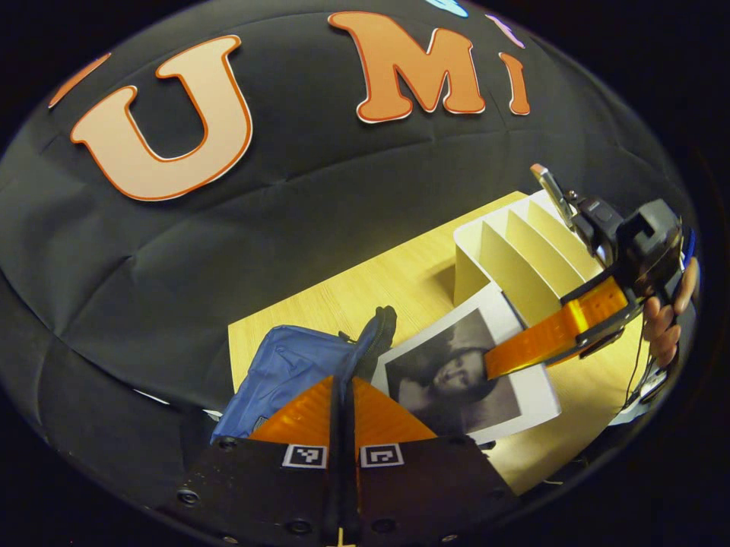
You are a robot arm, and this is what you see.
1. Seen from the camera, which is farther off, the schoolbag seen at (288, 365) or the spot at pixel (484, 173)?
I'd go with the spot at pixel (484, 173).
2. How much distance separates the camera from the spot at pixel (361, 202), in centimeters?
49.0 cm from the camera.
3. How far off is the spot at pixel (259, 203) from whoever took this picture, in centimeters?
The spot at pixel (259, 203) sits about 39.2 cm away.
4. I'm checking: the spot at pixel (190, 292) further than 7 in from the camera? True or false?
true
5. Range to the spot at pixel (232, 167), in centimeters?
That's 31.7 cm.
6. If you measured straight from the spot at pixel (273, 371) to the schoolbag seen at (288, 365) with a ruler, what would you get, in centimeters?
It comes to 2.9 cm.
